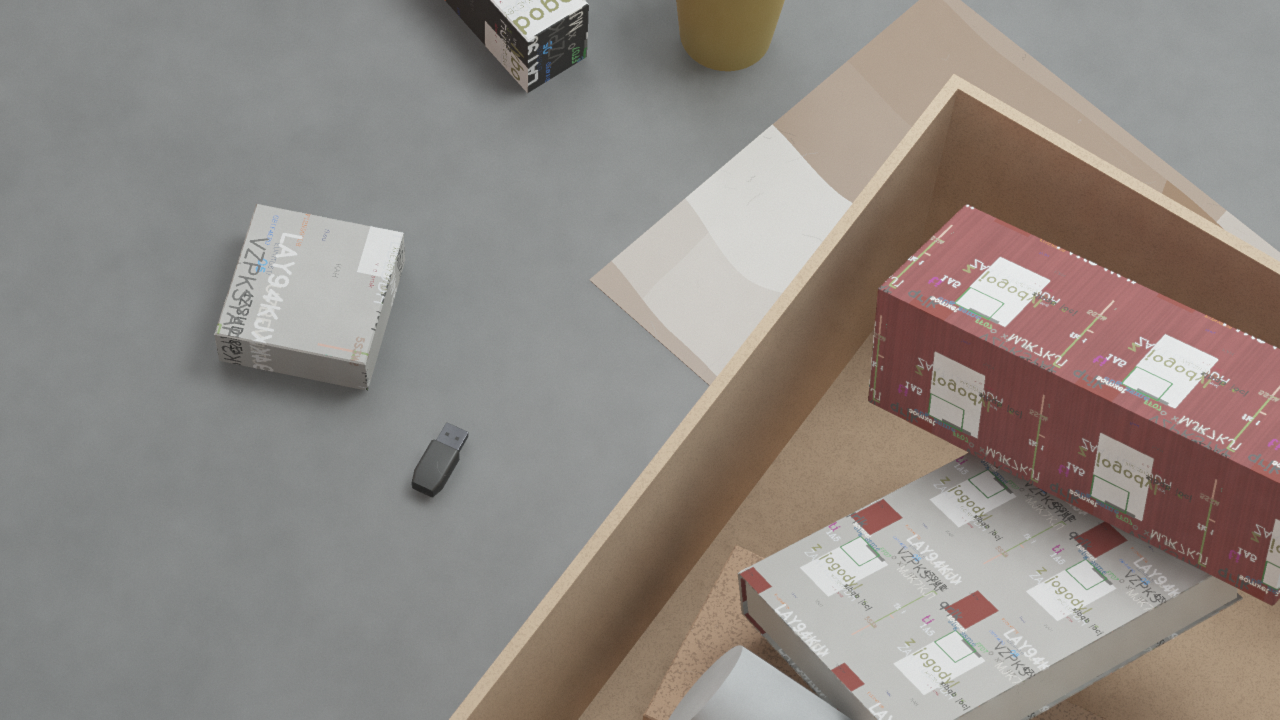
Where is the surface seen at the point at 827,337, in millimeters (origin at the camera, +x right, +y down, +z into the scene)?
(87, -10, 1330)

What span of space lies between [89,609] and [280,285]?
18.0cm

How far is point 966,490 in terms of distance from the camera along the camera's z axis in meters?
1.246

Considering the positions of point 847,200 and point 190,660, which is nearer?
point 190,660

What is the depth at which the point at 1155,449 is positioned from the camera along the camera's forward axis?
117.3 centimetres

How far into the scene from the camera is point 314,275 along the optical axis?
1.389 metres

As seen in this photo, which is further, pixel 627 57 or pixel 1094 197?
pixel 627 57

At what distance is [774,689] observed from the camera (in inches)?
45.72

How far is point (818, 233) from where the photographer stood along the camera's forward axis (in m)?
1.443

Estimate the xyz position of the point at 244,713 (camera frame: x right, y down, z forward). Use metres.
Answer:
(-0.180, 0.161, 1.309)

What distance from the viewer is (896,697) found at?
116.2 cm

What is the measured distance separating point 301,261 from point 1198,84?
475mm

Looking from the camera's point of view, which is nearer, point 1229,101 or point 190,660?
point 190,660

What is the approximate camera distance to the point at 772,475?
1.374 m

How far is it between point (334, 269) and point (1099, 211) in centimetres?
36.8

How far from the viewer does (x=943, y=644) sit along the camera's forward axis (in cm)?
118.1

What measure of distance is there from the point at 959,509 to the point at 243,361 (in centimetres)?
36.8
